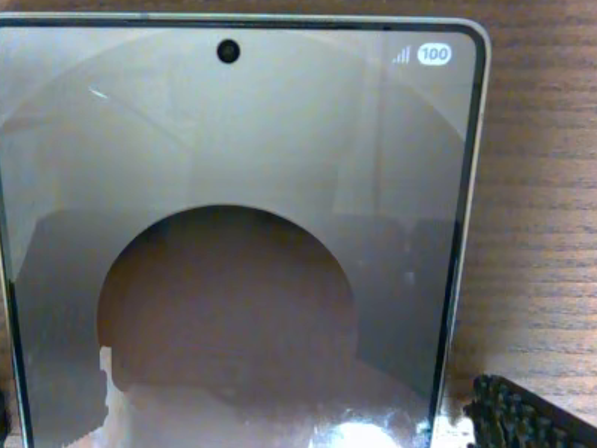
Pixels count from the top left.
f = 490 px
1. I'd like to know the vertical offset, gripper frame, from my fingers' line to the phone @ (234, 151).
Shift 49 millimetres up to line up.
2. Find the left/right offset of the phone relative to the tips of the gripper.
That's 1 millimetre to the left.
